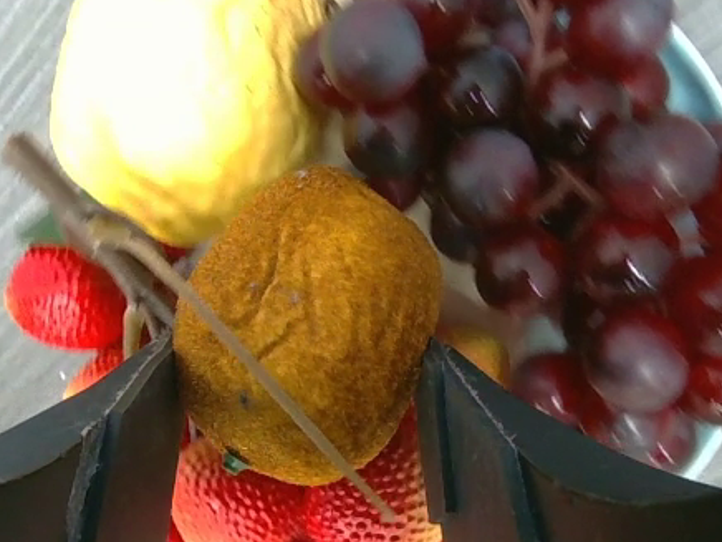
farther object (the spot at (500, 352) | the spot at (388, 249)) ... spot at (500, 352)
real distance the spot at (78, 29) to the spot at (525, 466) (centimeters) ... 13
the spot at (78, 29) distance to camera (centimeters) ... 14
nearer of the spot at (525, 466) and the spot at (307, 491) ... spot at (525, 466)
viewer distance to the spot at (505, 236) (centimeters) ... 14
